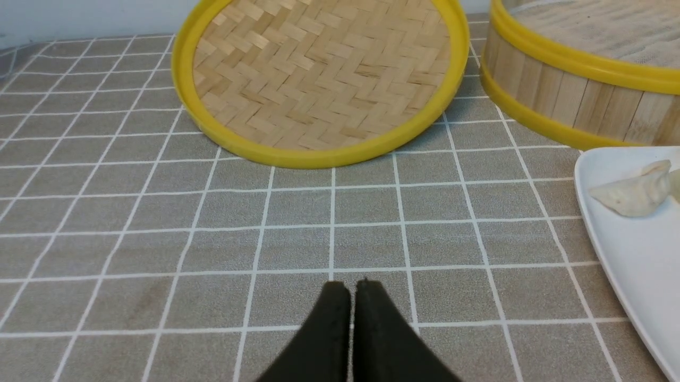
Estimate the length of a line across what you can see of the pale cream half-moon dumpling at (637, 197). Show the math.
Actual span ~ 2.7 cm
Opposite edges: (630, 178), (645, 215)
Apparent span = sqrt((645 - 630)**2 + (215 - 178)**2) = 40 px
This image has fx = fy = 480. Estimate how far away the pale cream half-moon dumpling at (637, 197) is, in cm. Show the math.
Distance = focal length * actual span / apparent span = 480 * 2.7 / 40 = 32.4 cm
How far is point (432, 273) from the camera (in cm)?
28.9
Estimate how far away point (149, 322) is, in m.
0.269
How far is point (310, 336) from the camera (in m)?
0.088
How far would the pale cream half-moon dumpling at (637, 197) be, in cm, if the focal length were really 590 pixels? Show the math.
Distance = focal length * actual span / apparent span = 590 * 2.7 / 40 = 39.8 cm
